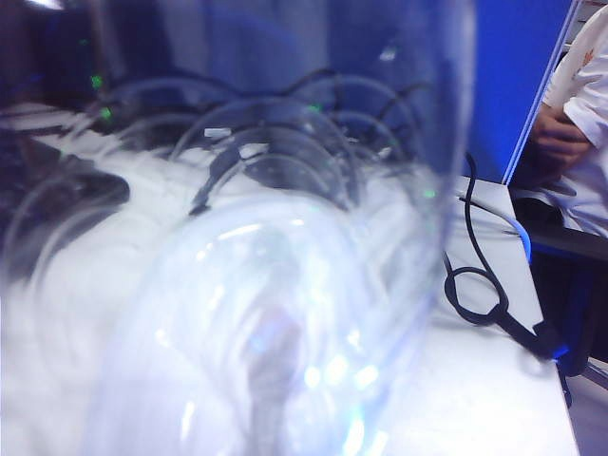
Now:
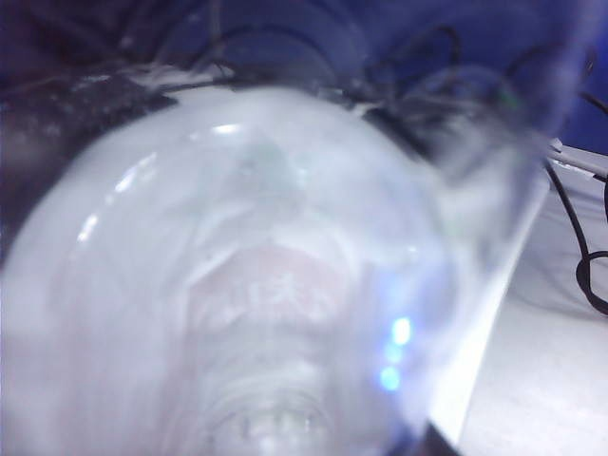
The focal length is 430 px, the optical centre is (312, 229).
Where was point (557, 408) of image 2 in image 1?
[433, 414]
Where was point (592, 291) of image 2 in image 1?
[458, 302]
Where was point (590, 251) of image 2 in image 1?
[453, 268]
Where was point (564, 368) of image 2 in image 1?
[439, 376]
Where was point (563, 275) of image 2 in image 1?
[439, 293]
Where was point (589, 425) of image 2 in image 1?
[461, 427]
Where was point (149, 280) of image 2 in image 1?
[23, 342]
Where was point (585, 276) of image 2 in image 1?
[452, 290]
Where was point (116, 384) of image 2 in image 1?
out of view
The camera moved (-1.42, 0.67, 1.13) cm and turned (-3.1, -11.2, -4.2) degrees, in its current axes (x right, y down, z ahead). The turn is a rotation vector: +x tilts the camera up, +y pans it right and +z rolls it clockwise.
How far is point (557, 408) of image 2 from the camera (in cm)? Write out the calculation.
Same point in image 1: (433, 414)
Lens distortion: small
Without the rotation = (433, 414) rotated by (3.1, 11.2, 4.2) degrees = (512, 411)
Disparity in x = 512 - 557 = -45 px
Pixels from centre = 512 - 312 = 200 px
Depth = (focal length * move right - pixels from centre * move ahead) / disparity = (430 * (-1.42) - 200 * 1.13) / (-45) = (-610.6 - 226) / (-45) = -836.6 / (-45) = 18.6 cm
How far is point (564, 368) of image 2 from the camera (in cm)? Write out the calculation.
Same point in image 1: (439, 376)
Lens distortion: small
Without the rotation = (439, 376) rotated by (3.1, 11.2, 4.2) degrees = (522, 373)
Disparity in x = 522 - 564 = -42 px
Pixels from centre = 522 - 312 = 210 px
Depth = (focal length * move right - pixels from centre * move ahead) / disparity = (430 * (-1.42) - 210 * 1.13) / (-42) = (-610.6 - 237.3) / (-42) = -847.9 / (-42) = 20.2 cm
